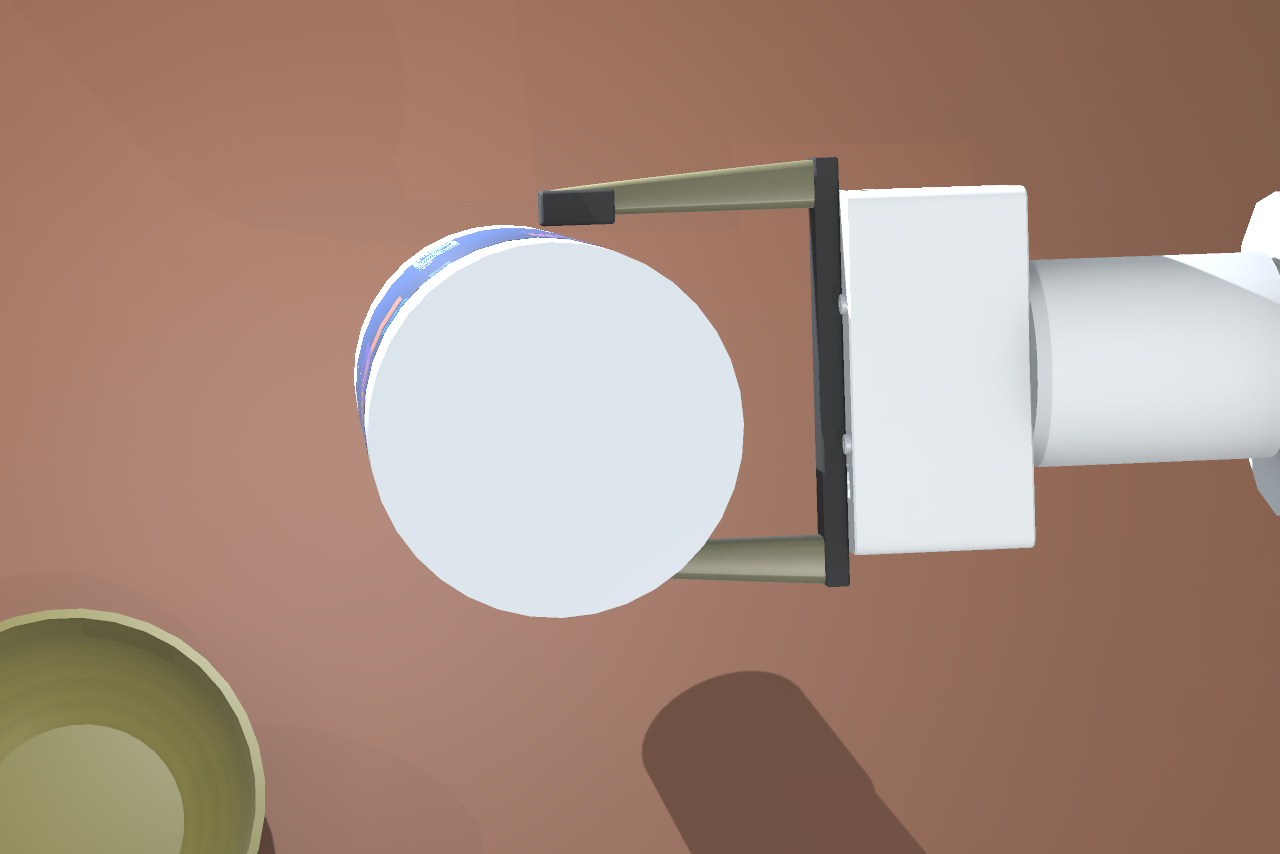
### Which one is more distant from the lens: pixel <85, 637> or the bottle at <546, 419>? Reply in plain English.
Between the bottle at <546, 419> and pixel <85, 637>, the one that lies farther from the camera is pixel <85, 637>.

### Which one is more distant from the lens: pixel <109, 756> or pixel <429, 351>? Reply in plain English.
Between pixel <429, 351> and pixel <109, 756>, the one that lies farther from the camera is pixel <109, 756>.

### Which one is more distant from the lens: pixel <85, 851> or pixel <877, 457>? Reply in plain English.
Between pixel <877, 457> and pixel <85, 851>, the one that lies farther from the camera is pixel <85, 851>.

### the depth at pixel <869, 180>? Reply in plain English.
The image puts pixel <869, 180> at a depth of 1198 millimeters.

